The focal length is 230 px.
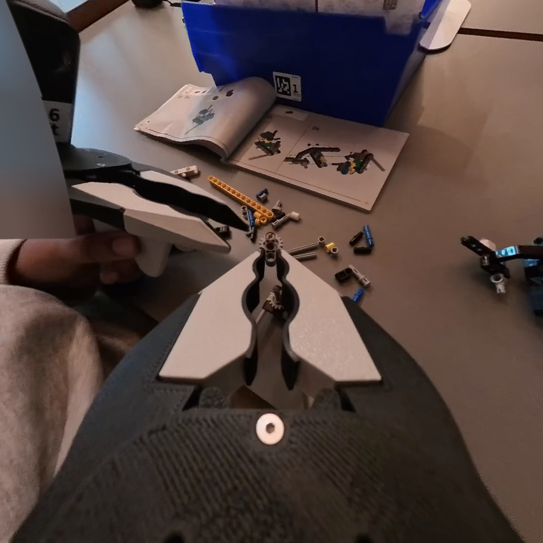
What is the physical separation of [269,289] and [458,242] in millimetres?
183

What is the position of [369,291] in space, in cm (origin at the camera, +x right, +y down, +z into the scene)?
(8.8, 1.8, 20.5)

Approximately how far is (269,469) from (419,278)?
0.210m

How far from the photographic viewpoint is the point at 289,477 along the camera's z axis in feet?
0.141

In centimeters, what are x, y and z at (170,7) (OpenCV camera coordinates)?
(-24.2, -63.2, 54.6)

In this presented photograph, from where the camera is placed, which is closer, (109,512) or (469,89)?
(109,512)

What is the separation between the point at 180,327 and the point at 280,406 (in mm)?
135

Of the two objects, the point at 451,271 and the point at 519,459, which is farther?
the point at 451,271

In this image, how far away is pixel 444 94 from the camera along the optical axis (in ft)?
0.986

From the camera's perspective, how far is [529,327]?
0.580 feet

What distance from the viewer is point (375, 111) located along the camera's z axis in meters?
0.272

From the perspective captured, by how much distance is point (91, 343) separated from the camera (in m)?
0.174

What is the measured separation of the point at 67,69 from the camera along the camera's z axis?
0.151 metres

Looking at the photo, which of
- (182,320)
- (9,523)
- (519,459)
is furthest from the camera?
(519,459)

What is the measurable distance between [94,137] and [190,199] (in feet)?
1.076

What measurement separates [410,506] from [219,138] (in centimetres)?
32.3

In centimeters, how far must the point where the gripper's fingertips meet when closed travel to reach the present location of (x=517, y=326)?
20.2

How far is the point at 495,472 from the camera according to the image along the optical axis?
0.477 ft

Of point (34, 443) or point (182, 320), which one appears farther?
point (34, 443)

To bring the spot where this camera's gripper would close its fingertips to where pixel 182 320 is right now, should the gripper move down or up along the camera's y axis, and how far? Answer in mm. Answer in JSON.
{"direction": "down", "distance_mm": 32}

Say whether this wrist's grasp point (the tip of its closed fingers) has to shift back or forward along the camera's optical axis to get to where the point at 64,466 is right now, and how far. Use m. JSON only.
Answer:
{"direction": "back", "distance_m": 0.105}

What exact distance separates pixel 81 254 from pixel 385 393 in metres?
0.202

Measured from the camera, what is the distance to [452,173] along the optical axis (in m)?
0.246

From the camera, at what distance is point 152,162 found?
318mm

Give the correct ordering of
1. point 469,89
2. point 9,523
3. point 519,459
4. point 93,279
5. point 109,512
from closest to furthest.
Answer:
point 109,512 < point 9,523 < point 519,459 < point 93,279 < point 469,89

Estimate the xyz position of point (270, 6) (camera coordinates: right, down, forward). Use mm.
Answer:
(-1, -278, 240)

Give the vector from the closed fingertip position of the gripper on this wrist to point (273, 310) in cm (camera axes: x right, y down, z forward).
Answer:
(0.2, 4.8, 4.0)
